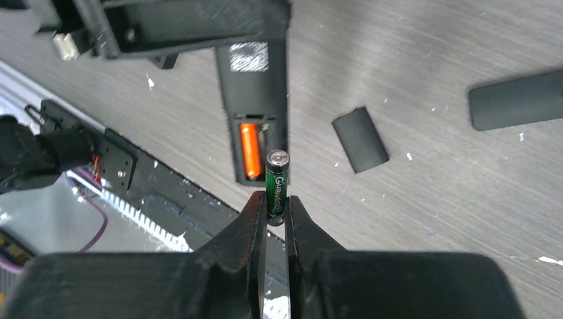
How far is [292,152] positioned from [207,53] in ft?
0.513

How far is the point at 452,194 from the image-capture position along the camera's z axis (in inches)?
12.06

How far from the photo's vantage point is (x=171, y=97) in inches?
15.91

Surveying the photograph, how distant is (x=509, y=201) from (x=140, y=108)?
1.495 feet

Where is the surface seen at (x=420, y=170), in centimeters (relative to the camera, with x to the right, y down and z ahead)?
(14.3, 1.1, 31.2)

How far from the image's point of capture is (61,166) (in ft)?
1.410

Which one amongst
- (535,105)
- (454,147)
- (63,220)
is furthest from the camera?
(63,220)

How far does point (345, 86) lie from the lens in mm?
316

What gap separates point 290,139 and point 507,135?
0.212 m

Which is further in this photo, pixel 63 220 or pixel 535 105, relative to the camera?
pixel 63 220

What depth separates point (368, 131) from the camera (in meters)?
0.315

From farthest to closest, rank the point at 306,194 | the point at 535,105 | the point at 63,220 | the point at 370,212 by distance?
the point at 63,220 → the point at 306,194 → the point at 370,212 → the point at 535,105

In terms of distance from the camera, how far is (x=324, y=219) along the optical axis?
37.0 cm

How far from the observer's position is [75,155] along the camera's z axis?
0.445 metres

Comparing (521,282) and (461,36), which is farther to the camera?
(521,282)

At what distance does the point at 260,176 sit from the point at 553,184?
267mm

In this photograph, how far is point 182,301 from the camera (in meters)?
0.030

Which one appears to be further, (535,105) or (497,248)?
(497,248)

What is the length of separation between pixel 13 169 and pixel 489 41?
523 millimetres

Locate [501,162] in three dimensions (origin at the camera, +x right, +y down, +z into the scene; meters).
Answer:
(0.206, 0.003, 0.282)

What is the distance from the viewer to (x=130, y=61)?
16.26 inches

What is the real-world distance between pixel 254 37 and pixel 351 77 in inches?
7.33

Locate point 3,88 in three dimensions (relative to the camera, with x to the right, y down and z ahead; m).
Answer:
(-0.488, -0.124, 0.535)
